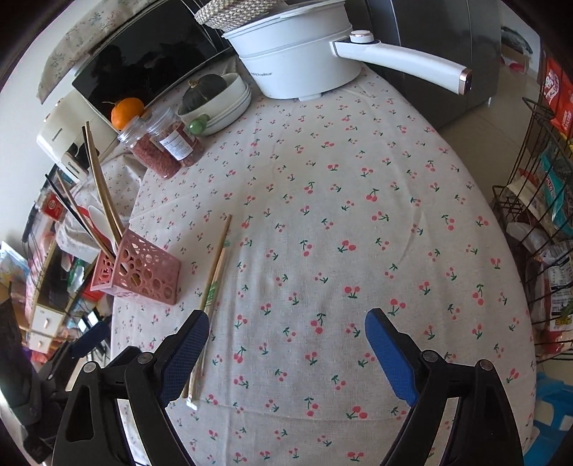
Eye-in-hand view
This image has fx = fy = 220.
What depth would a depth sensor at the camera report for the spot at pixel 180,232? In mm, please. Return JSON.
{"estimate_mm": 309}
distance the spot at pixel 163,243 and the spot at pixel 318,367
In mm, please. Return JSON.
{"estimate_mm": 293}
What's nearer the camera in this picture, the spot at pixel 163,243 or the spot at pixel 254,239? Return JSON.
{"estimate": "spot at pixel 254,239"}
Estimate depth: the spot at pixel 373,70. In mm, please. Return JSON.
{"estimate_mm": 342}
